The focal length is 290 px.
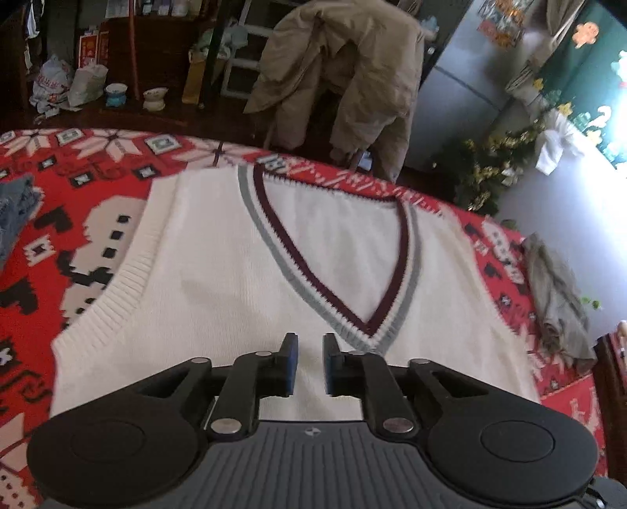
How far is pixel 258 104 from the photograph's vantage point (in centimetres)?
88.3

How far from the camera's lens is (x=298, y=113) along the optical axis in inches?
34.47

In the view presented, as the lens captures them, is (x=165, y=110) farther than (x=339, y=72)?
Yes

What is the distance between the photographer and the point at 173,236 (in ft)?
0.650

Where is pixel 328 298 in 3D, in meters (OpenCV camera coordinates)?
(0.012, 0.020, 0.220)

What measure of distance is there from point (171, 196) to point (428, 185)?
1.524 meters

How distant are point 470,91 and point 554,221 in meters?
0.748

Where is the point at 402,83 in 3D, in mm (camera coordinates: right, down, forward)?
(251, -537, 669)

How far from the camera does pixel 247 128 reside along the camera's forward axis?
1.226 meters

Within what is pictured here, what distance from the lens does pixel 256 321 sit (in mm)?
187

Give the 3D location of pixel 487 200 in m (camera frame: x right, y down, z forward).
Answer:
(0.891, -0.371, 1.270)

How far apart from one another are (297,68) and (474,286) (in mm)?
811

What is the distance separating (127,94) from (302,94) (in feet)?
3.394

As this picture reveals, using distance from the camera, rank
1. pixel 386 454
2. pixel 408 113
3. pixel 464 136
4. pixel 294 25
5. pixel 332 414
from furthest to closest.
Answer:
pixel 464 136, pixel 408 113, pixel 294 25, pixel 332 414, pixel 386 454

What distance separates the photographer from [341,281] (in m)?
0.235

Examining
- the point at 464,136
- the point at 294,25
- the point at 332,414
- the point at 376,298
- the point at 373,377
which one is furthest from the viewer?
the point at 464,136

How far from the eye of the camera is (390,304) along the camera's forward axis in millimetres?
239

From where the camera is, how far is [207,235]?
0.210 meters

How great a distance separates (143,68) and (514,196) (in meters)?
1.944

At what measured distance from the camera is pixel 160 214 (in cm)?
20.5

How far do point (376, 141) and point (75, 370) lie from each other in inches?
41.40

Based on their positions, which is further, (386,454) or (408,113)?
(408,113)

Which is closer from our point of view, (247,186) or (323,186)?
(247,186)
